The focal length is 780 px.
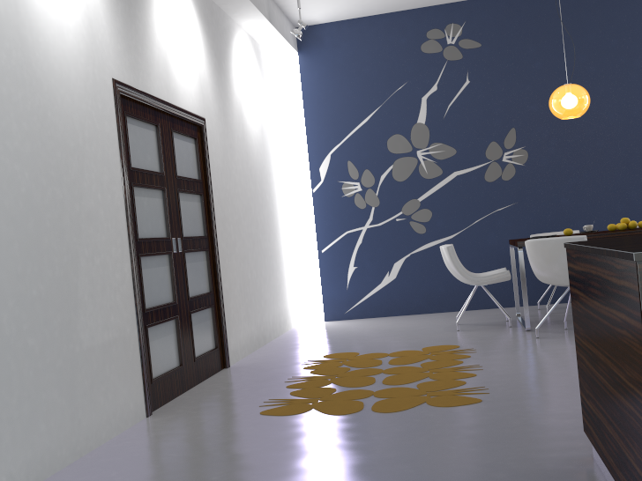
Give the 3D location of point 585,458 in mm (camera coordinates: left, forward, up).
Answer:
(-1040, 3127, -861)

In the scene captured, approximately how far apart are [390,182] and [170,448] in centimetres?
574

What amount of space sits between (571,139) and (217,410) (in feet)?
18.7

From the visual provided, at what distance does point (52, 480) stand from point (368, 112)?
6475mm

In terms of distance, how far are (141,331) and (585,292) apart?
9.19 feet

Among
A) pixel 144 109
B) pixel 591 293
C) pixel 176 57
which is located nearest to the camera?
pixel 591 293

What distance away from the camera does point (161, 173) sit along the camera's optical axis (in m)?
5.37

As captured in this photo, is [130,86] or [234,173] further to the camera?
[234,173]

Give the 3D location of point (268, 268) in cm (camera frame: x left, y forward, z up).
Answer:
(54, 806, -29)

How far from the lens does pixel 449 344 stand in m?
6.55

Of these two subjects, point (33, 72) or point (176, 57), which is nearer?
point (33, 72)

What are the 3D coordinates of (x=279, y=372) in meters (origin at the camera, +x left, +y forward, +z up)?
(0.32, 5.90, -1.00)

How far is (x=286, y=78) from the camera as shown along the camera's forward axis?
9.61m

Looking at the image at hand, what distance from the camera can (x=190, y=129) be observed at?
6.10 m

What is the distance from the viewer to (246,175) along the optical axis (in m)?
7.55

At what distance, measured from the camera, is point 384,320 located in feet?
28.9

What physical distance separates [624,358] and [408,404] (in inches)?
89.2

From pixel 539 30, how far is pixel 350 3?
6.97ft

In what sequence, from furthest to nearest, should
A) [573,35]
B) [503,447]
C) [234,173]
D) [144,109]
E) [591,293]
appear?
[573,35]
[234,173]
[144,109]
[503,447]
[591,293]

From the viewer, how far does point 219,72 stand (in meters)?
6.97

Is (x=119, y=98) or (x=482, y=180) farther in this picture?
(x=482, y=180)

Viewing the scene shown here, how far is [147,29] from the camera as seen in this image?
534cm

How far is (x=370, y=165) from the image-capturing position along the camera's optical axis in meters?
9.15
